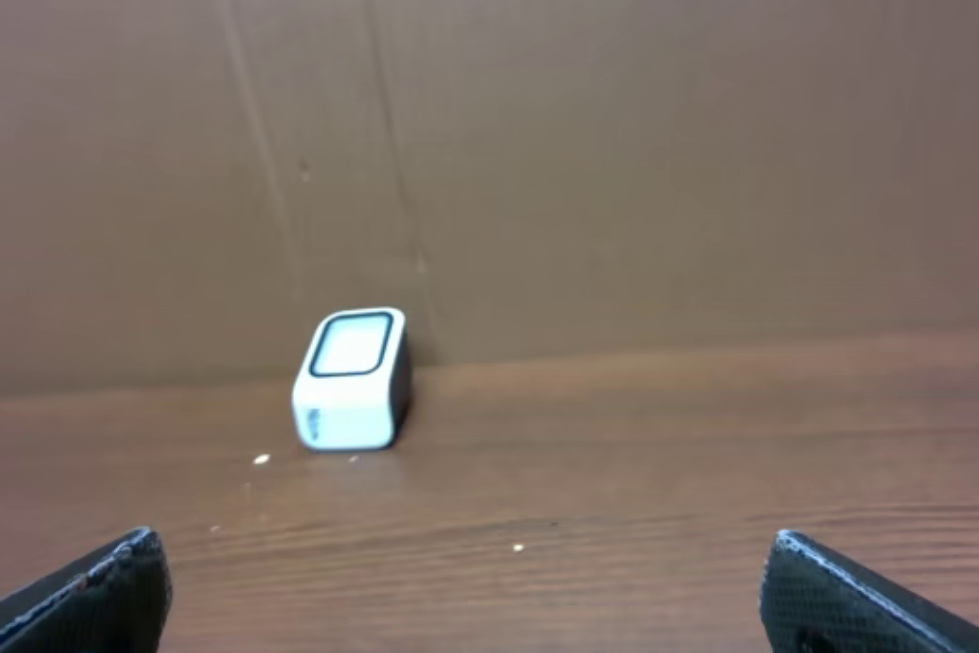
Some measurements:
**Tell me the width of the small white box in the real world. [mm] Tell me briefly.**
102 mm, roughly.

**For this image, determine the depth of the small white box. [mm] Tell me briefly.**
Roughly 543 mm.

